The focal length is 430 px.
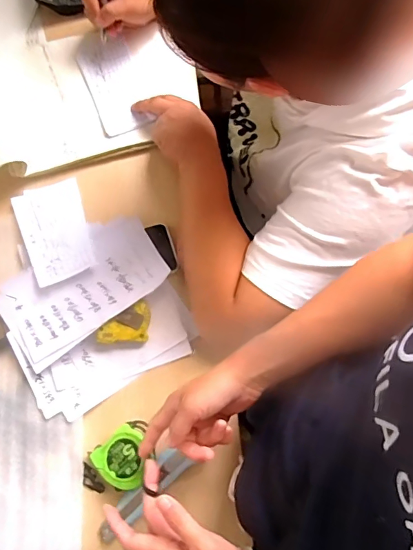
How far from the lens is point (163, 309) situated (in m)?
0.580

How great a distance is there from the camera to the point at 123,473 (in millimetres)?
497

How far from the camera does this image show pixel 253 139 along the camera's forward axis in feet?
2.225

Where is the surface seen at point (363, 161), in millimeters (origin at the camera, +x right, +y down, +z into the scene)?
(153, -115, 454)

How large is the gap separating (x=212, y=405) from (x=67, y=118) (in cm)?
46.2

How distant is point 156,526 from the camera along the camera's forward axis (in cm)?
40.2

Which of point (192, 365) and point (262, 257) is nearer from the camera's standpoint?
point (262, 257)

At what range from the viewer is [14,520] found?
0.458m

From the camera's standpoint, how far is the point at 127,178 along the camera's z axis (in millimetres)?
610

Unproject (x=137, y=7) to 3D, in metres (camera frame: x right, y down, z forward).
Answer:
(-0.098, -0.372, 0.580)

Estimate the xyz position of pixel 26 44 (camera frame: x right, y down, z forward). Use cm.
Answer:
(-28.8, -36.8, 64.4)

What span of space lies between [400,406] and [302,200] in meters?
0.306

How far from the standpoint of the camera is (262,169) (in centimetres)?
61.0

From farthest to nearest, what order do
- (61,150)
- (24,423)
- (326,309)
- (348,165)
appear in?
(61,150) → (24,423) → (348,165) → (326,309)

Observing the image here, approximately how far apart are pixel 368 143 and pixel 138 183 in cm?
30.3

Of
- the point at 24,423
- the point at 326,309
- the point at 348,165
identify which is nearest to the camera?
the point at 326,309

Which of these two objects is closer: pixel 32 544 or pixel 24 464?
pixel 32 544

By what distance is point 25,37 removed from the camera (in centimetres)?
64.6

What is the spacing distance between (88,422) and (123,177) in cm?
33.7

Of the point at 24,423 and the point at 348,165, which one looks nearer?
the point at 348,165

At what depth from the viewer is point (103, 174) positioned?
60.6cm

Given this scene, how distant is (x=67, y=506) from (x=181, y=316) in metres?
0.260

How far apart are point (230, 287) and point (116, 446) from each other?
232 mm
